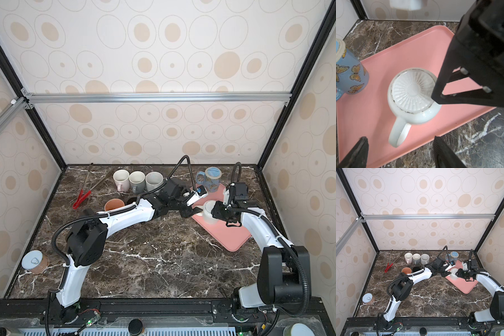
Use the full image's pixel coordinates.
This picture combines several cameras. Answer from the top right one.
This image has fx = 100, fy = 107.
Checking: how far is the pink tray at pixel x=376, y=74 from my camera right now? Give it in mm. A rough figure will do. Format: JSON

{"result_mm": 287}

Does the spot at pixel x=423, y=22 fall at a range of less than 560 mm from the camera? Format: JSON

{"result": true}

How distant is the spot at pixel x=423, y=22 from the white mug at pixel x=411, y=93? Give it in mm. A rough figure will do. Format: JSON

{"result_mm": 316}

